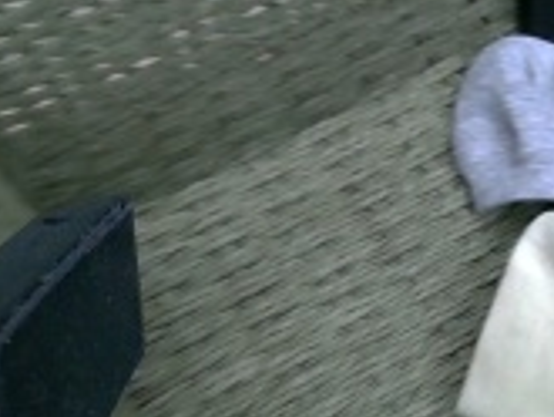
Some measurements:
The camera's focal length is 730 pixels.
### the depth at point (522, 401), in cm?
About 22.4 cm from the camera.

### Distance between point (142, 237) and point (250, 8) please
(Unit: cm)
Approximately 8.9 cm.

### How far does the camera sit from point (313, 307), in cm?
Approximately 25.9 cm.

